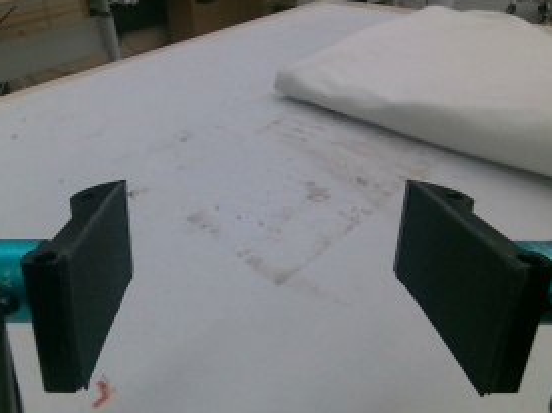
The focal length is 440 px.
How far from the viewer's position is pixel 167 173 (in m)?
0.292

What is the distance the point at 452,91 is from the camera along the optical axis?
0.374 metres

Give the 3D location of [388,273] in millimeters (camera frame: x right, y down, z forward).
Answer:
(52, 32, 214)

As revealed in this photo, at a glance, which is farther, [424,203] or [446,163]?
[446,163]

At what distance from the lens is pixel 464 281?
90mm

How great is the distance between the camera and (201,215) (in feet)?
0.833

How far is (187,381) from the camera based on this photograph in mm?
167

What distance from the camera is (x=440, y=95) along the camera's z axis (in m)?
0.365

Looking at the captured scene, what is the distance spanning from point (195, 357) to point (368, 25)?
1.691ft

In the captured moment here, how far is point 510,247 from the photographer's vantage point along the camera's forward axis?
82 mm

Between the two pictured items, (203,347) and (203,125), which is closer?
(203,347)

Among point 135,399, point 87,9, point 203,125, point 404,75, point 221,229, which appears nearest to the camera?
point 135,399

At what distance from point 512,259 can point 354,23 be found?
1.850ft

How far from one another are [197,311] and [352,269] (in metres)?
0.077

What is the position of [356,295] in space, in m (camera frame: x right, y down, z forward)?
(0.036, 0.040, 0.203)

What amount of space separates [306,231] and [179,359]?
99 millimetres

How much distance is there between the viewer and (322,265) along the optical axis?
0.219m

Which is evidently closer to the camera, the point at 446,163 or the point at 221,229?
the point at 221,229

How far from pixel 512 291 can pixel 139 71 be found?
456mm

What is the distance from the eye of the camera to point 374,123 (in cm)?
33.2

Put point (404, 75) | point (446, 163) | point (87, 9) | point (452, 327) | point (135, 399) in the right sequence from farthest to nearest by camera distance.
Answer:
point (87, 9)
point (404, 75)
point (446, 163)
point (135, 399)
point (452, 327)

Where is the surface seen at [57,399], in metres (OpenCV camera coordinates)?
(-0.085, 0.075, 0.160)

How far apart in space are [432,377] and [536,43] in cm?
42.9
